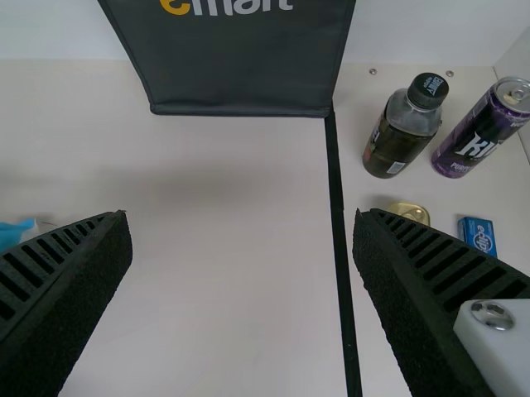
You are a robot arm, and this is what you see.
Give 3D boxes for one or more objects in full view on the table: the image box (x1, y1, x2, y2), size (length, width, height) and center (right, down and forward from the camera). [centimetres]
- dark plastic bottle: [363, 73, 449, 179]; [6.6, 5.0, 16.7]; [17.7, -8.3, 43.0] cm

